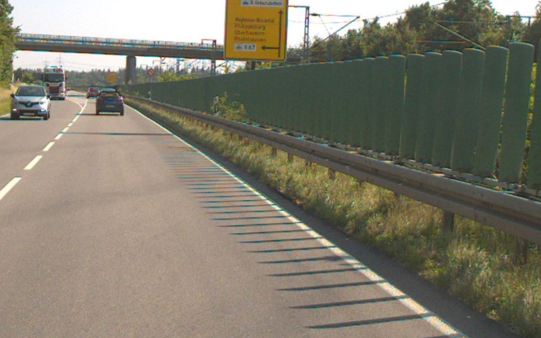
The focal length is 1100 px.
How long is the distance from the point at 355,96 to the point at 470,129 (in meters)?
4.69

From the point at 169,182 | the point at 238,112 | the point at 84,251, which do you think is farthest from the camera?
the point at 238,112

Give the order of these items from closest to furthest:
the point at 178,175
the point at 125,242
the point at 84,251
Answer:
the point at 84,251 → the point at 125,242 → the point at 178,175

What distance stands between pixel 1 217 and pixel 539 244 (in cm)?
611

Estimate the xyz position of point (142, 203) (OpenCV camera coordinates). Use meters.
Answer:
(-1.70, 0.44, 14.72)

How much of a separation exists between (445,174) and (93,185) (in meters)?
7.09

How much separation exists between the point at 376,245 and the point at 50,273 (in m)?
3.59

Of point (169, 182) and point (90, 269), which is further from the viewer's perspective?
point (169, 182)

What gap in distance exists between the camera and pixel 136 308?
303 inches

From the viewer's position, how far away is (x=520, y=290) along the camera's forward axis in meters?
8.58

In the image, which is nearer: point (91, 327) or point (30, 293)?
point (91, 327)

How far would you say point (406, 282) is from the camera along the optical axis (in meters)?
9.21

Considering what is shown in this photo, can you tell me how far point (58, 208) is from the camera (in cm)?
1384

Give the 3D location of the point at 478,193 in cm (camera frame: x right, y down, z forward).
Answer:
(178, 20, 982)

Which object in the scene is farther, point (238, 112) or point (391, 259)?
point (238, 112)

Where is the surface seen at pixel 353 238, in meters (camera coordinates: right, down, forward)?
(0.86, 0.69, 11.89)

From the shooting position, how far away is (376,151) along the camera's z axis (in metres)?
15.0

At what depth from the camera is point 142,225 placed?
40.6ft

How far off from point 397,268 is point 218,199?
19.5 ft

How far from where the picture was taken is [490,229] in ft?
36.5

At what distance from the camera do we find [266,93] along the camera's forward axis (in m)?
24.6

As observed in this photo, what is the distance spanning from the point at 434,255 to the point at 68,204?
18.2 ft

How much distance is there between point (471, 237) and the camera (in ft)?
36.8
